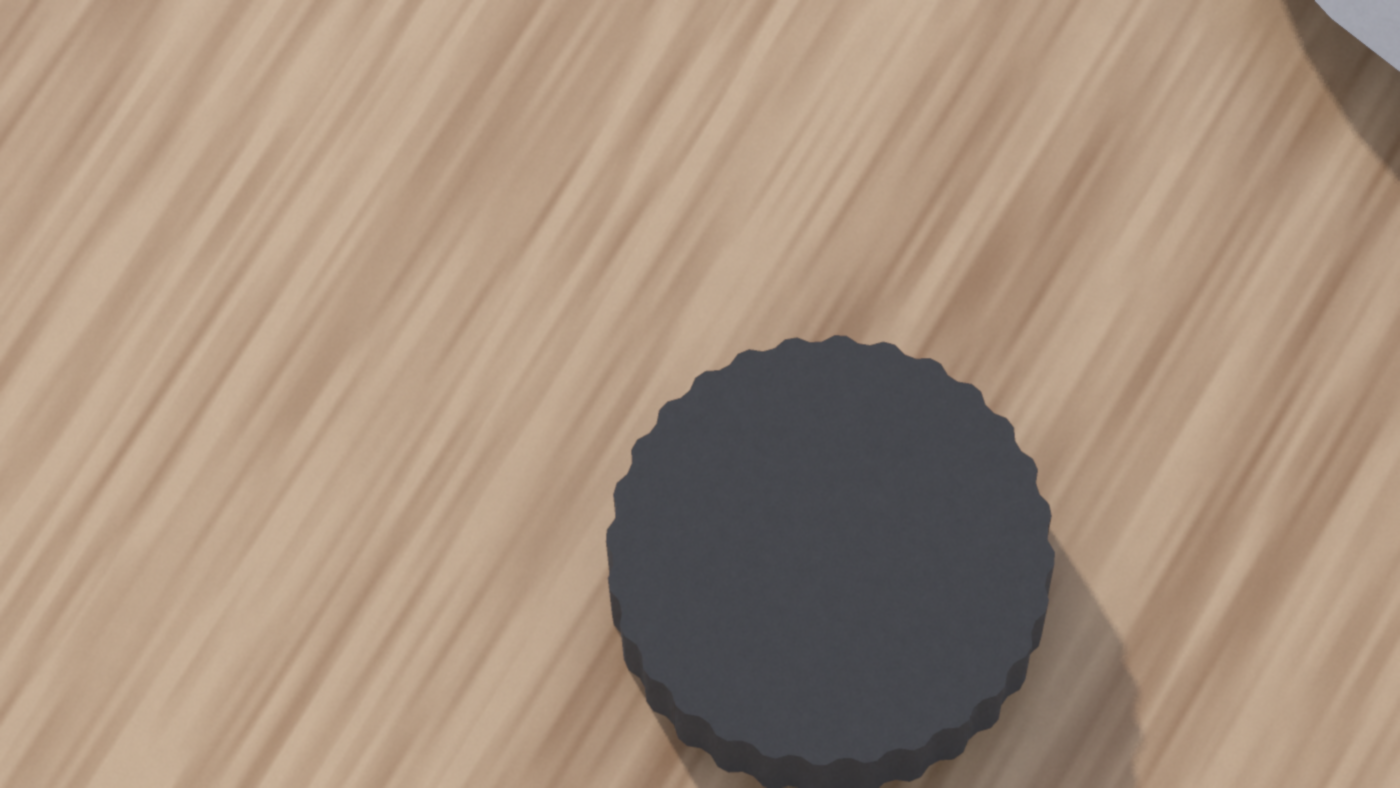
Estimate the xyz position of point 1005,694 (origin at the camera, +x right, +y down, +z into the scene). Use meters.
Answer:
(0.039, 0.039, 0.621)

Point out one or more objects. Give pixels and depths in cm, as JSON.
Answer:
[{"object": "cap", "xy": [829, 564], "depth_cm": 61.4}]

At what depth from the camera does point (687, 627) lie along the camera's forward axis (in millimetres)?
612

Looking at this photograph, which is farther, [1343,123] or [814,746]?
[1343,123]

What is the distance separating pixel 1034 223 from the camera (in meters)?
0.646

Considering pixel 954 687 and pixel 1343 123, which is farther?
pixel 1343 123

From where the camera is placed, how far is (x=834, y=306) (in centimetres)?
64.2

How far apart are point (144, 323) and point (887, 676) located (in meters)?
0.113

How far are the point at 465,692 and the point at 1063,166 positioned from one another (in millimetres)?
108

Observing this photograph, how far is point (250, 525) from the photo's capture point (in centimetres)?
63.4

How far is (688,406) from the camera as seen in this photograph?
621mm

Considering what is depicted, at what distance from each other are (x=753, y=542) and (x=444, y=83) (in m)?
0.083

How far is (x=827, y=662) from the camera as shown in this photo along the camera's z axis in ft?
2.001

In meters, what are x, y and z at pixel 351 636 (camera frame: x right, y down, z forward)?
(-0.045, 0.032, 0.629)

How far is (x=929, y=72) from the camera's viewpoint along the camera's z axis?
653mm

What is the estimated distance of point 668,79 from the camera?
0.653 meters

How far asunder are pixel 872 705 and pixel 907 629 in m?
0.011
